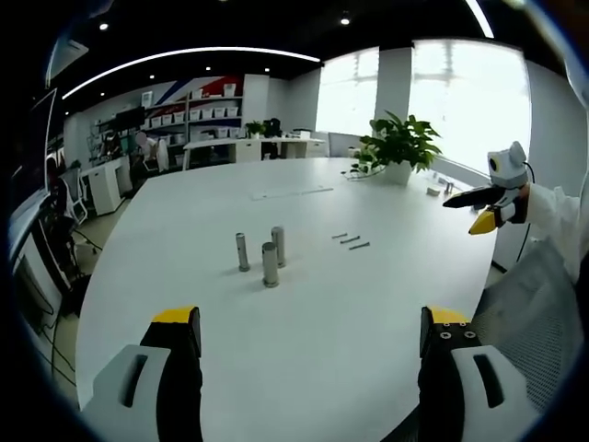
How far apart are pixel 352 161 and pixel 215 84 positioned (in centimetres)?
518.4

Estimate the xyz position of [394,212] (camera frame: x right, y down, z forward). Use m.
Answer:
(0.264, -0.039, 0.551)

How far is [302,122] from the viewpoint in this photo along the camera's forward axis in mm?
4503

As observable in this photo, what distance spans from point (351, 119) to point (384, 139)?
2.847 metres

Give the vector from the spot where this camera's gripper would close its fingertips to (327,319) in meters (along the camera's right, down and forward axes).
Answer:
(0.021, 0.061, 0.109)

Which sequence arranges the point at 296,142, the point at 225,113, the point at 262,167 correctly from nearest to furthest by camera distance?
the point at 262,167 < the point at 296,142 < the point at 225,113

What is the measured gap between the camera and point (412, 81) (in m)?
1.878

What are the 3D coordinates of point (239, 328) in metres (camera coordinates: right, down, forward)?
(-0.081, 0.124, 0.200)

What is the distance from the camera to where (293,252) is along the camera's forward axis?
0.345 metres

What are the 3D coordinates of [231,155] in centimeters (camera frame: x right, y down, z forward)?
(-130.5, -120.1, 302.5)

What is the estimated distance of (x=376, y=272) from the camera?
0.311m

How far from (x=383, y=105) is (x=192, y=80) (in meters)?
4.990

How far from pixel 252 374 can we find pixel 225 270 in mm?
175

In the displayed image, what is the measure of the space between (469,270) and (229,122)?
18.029 ft

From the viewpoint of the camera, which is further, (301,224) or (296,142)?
(296,142)

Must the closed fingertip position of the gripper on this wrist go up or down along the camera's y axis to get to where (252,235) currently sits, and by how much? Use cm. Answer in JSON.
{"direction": "up", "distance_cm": 3.8}

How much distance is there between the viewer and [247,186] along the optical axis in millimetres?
656

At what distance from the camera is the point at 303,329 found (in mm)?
210

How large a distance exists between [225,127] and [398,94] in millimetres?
4178

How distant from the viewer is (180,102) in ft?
11.416

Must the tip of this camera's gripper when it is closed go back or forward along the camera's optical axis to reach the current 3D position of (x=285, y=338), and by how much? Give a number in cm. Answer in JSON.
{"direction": "forward", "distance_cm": 8.1}

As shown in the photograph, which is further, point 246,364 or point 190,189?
point 190,189

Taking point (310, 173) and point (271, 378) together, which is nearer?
point (271, 378)

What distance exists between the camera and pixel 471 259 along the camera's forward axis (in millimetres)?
348

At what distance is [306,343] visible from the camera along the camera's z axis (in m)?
0.192

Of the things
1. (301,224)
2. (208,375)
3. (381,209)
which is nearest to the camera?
(208,375)

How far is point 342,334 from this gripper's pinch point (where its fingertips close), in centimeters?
12.2
